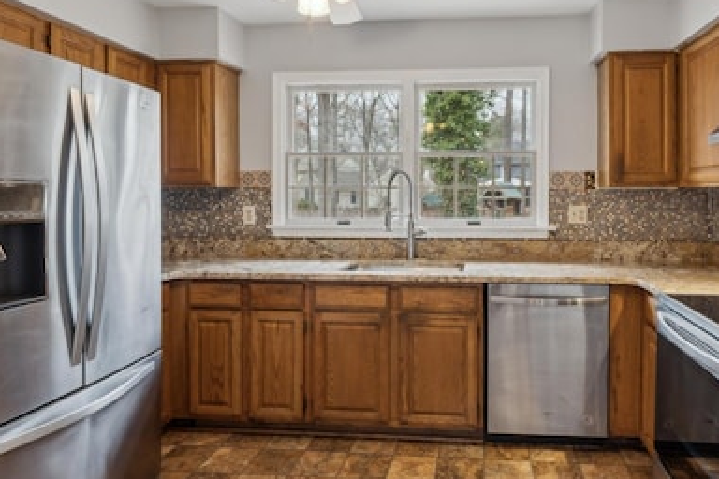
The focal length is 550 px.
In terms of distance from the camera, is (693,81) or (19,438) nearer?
(19,438)

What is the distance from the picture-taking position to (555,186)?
3291 mm

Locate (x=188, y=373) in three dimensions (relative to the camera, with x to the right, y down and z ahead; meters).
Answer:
(-0.90, 0.71, 3.23)

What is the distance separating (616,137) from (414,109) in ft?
4.18

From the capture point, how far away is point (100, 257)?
6.88 feet

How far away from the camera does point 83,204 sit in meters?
1.99

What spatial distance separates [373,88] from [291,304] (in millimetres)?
1510

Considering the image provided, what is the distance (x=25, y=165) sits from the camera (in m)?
1.79

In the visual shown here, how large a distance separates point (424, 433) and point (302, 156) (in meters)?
1.91

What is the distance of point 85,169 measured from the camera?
6.52 feet

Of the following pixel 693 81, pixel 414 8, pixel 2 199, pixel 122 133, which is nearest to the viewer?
pixel 2 199

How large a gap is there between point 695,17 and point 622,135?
2.33 feet

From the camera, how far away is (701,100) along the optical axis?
2.50 metres

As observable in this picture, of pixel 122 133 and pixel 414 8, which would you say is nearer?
pixel 122 133

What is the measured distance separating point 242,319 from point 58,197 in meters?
1.37

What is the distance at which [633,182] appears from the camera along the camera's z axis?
2899mm

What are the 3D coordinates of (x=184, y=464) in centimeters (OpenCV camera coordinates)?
(-81, 106, 287)

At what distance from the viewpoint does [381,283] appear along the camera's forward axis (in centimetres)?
290

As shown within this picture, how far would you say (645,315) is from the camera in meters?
2.56

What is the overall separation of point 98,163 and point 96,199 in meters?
0.13

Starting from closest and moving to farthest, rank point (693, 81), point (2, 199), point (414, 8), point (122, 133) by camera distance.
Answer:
point (2, 199)
point (122, 133)
point (693, 81)
point (414, 8)

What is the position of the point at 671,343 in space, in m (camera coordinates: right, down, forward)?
(1.26, 0.42, 2.08)

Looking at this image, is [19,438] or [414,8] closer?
[19,438]
